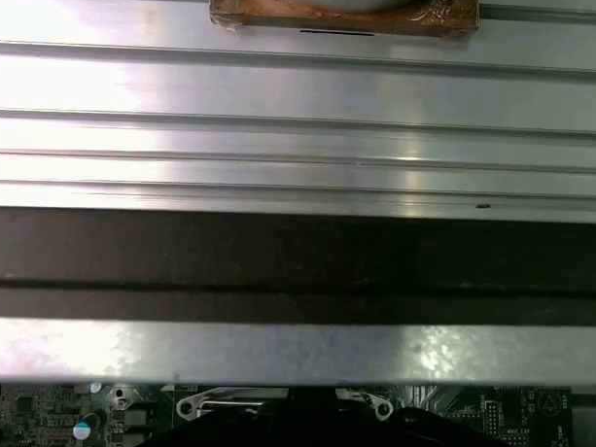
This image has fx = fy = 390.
[INFO] the point at column 516, row 40 depth value: 23.8 centimetres
[INFO] the point at column 183, row 148 depth value: 22.2 centimetres
[INFO] the point at column 285, row 25 depth value: 22.7 centimetres
[INFO] the point at column 43, row 122 depth value: 21.8 centimetres
[INFO] the point at column 29, row 161 depth value: 21.6 centimetres
[INFO] the point at column 159, row 173 depth value: 22.0 centimetres
[INFO] the point at column 558, row 98 depth (from camera): 23.8 centimetres
